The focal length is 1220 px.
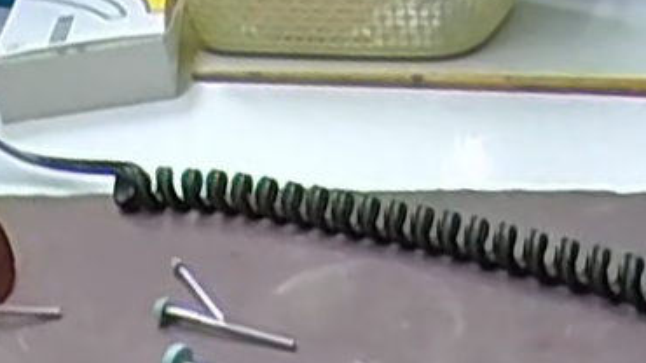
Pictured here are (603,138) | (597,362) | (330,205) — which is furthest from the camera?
(603,138)

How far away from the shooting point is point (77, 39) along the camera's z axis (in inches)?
20.64

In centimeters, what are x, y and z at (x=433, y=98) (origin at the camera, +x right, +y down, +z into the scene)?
(4.7, -3.5, 51.1)

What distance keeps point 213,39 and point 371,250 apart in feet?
0.701

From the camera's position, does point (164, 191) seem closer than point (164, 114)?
Yes

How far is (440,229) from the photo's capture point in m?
0.376

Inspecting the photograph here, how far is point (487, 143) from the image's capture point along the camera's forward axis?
1.716ft

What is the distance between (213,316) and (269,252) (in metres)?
0.042

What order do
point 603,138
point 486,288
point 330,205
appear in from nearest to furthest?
point 486,288 → point 330,205 → point 603,138

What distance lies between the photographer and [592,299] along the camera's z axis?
345 mm

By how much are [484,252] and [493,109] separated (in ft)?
0.483

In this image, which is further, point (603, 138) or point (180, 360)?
point (603, 138)

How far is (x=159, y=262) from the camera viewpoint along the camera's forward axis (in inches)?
15.49

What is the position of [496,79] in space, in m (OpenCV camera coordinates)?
(0.071, -0.042, 0.497)

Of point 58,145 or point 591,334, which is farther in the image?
point 58,145

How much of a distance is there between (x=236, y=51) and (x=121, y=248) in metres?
0.180

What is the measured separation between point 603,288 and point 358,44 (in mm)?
223

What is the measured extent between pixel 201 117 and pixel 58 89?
6.3 centimetres

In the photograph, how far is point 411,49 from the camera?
0.536 m

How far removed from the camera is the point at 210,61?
56.8 centimetres

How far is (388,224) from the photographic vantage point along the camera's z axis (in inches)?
15.12

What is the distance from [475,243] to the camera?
36.8 cm

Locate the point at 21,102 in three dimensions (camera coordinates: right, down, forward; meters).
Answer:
(-0.131, -0.035, 0.531)
